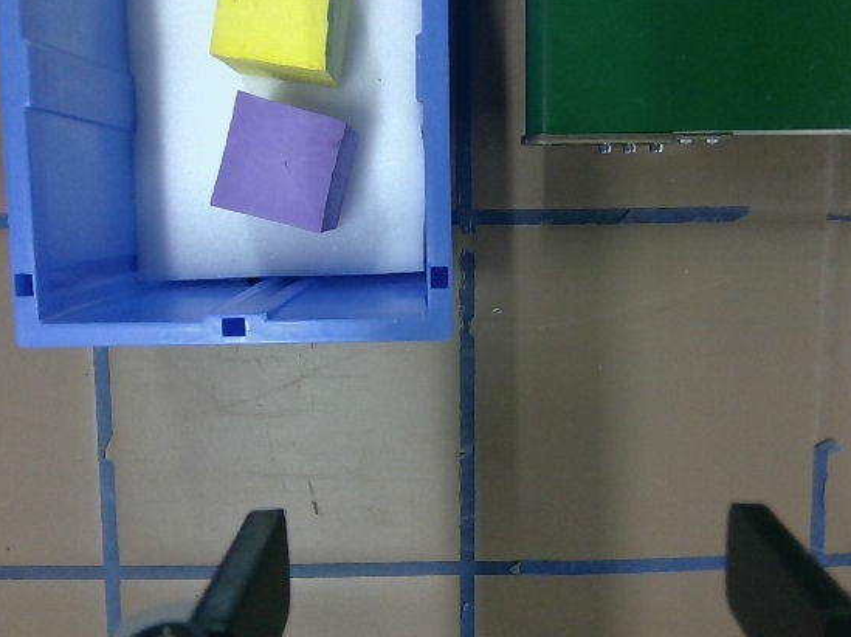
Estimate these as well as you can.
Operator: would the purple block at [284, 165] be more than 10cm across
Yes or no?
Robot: No.
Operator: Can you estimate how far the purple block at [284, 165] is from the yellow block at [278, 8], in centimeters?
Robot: 7.8
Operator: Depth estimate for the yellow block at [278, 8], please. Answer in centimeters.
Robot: 36.2
